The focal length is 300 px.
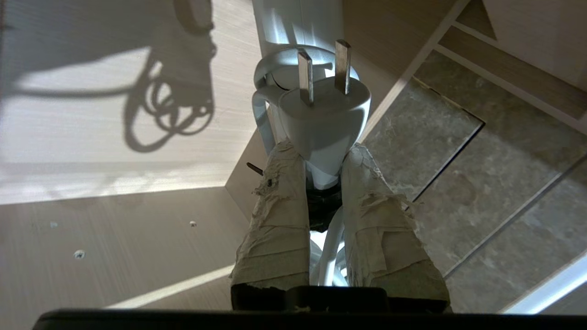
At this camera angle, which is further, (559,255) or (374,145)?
(374,145)

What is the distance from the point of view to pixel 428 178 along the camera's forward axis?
352 mm

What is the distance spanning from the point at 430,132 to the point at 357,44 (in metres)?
0.149

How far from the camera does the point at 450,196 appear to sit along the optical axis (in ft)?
1.115

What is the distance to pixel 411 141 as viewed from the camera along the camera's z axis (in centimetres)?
36.0

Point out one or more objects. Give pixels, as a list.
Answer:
- drawer floor (69, 138)

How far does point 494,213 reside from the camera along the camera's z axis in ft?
1.031

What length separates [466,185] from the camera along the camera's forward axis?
32.9 centimetres

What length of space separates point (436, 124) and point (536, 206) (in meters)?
0.126

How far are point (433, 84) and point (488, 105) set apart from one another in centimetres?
6.1

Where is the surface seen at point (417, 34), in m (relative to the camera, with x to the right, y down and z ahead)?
(0.099, -0.106, 0.236)

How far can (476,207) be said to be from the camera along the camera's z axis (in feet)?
1.063

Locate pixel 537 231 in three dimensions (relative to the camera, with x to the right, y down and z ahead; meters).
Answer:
(0.242, 0.065, 0.293)

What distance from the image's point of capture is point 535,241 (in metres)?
0.294

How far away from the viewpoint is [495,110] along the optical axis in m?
0.306

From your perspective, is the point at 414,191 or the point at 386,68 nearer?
the point at 386,68

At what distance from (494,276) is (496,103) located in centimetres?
18.5
